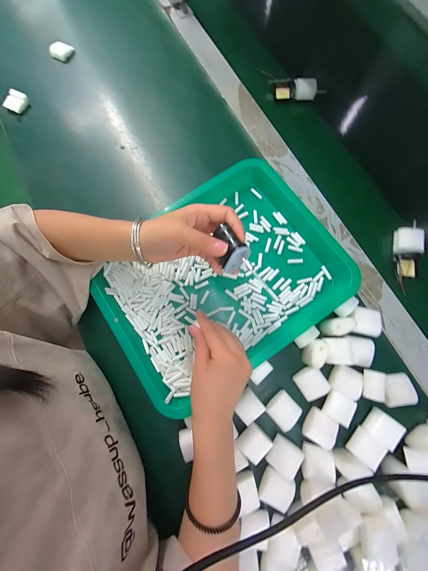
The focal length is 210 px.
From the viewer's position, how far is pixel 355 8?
1.705ft

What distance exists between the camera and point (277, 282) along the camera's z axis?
0.319 metres

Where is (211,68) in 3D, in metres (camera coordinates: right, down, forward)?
(-0.004, -0.454, 0.440)

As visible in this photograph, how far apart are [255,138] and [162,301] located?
33.2cm

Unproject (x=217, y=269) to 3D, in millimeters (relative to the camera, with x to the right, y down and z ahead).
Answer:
(5, -19, 248)

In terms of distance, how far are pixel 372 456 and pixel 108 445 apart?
0.305m

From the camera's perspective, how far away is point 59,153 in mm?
381

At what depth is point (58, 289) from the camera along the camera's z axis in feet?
0.897

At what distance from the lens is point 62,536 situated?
152 mm

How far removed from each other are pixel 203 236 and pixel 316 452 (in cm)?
30.0

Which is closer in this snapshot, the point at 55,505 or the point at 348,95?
the point at 55,505

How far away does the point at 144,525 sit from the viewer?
217mm

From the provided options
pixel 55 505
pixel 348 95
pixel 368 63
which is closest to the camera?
pixel 55 505

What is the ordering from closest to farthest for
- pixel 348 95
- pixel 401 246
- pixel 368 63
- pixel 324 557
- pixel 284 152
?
1. pixel 324 557
2. pixel 401 246
3. pixel 284 152
4. pixel 368 63
5. pixel 348 95

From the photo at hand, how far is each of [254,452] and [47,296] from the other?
1.078ft

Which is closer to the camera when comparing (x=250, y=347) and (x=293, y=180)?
(x=250, y=347)

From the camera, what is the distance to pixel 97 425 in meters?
0.223

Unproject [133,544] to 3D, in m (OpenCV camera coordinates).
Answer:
(-0.075, 0.243, 0.198)

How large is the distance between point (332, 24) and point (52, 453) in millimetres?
999

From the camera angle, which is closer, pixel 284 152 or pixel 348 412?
pixel 348 412

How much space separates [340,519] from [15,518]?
29.8 cm

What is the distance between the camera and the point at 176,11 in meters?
0.449

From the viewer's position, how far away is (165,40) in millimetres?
421
